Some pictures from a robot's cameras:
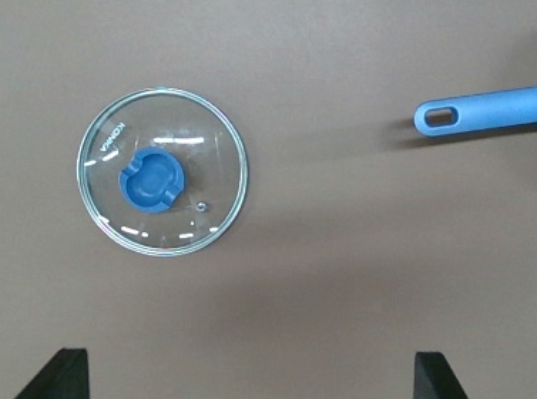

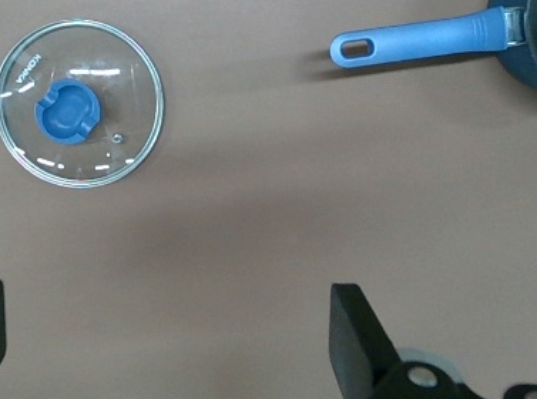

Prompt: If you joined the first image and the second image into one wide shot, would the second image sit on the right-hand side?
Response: yes

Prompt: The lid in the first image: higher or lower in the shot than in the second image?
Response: lower

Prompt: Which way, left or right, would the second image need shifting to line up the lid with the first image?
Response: right

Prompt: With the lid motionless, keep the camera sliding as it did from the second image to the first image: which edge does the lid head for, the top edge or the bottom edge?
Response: the bottom edge

